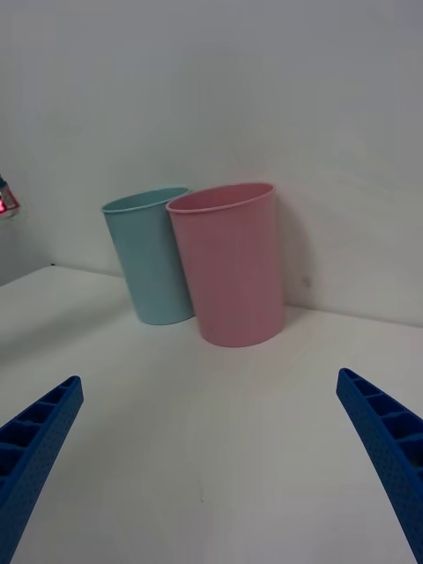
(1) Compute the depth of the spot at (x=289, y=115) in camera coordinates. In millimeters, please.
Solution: 493 mm
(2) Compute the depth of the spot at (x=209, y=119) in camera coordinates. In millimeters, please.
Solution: 572 mm
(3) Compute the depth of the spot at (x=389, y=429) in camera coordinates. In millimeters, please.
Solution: 112 mm
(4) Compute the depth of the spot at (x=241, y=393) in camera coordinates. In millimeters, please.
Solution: 450 mm
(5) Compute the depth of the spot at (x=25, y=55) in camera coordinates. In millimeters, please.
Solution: 750 mm
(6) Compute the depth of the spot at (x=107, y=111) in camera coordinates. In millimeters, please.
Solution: 690 mm
